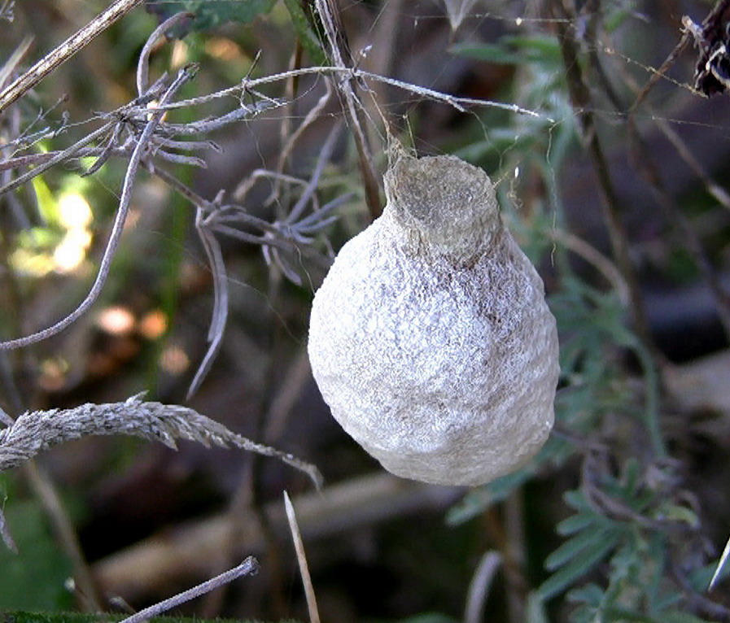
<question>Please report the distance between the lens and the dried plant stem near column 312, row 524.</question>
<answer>about 14.2 cm</answer>
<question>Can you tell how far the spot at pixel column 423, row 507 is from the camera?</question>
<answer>about 14.2 cm</answer>
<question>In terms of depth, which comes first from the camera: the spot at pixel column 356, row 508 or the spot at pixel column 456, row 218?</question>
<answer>the spot at pixel column 456, row 218</answer>
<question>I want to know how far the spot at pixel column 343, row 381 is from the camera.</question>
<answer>about 8.2 cm</answer>
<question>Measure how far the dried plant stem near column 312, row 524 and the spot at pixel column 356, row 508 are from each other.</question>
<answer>about 0.5 cm</answer>
